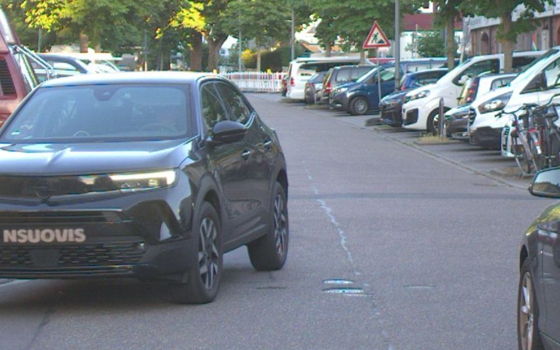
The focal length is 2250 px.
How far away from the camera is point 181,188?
1437 cm

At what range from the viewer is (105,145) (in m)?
15.1

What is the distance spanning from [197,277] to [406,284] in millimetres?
2285

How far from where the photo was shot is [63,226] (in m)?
14.2

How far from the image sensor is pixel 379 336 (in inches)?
517

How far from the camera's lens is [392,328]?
13.5 m

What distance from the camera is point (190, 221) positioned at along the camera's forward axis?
1432cm

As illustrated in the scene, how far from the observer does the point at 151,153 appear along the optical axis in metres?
14.6

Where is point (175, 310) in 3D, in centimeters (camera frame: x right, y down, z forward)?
(-68, 87, 1454)

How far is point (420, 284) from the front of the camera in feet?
53.2

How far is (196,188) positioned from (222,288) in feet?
2.34

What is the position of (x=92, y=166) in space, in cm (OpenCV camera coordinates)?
(-120, -5, 1437)

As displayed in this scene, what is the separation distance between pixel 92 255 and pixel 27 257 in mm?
492

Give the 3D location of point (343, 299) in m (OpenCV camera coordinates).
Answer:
(0.42, 0.83, 15.03)

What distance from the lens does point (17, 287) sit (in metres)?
15.0

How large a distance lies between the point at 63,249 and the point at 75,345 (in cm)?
167

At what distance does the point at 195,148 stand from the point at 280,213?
146 centimetres

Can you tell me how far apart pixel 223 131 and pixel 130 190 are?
1445 mm
